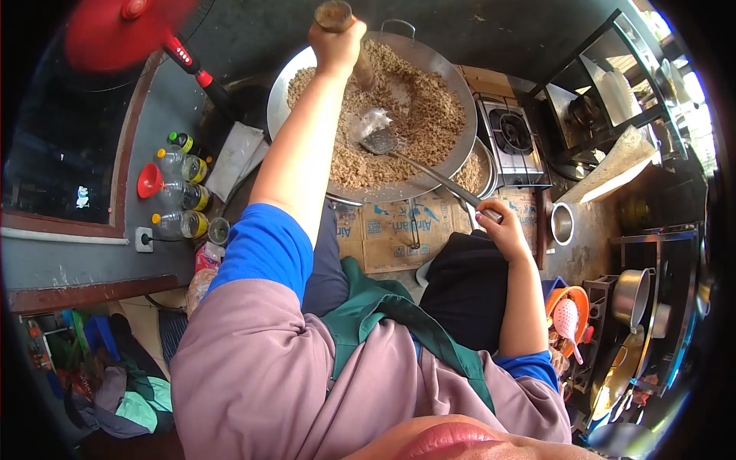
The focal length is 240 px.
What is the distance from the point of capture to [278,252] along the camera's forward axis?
0.221 meters

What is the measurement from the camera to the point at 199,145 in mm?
831

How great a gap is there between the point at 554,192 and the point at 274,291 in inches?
52.80

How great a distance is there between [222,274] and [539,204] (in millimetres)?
1190

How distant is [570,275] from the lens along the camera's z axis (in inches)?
35.52

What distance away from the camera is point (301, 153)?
10.86 inches

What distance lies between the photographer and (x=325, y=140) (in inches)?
11.72

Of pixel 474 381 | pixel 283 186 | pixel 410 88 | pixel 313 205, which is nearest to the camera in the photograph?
pixel 474 381

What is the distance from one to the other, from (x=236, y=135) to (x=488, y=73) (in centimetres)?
129.4

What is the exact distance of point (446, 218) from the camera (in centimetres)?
87.8

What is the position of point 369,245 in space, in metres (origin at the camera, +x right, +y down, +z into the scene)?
(0.022, 0.062, 0.857)

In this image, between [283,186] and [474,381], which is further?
[283,186]

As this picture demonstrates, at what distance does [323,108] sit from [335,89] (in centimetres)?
3.4

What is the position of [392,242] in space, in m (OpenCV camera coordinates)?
(0.106, 0.053, 0.857)

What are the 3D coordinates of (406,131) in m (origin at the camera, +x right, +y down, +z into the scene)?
(0.143, -0.316, 0.720)

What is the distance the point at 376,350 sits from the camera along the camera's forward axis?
0.204 meters

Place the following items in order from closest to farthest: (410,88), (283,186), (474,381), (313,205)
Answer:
(474,381), (283,186), (313,205), (410,88)

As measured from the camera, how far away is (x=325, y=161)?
312mm

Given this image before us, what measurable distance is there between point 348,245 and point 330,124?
59.7cm

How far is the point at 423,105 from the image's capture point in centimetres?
65.0

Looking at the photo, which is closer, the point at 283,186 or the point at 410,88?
the point at 283,186

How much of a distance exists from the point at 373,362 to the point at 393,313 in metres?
0.099

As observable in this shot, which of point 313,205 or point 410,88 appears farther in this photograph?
point 410,88
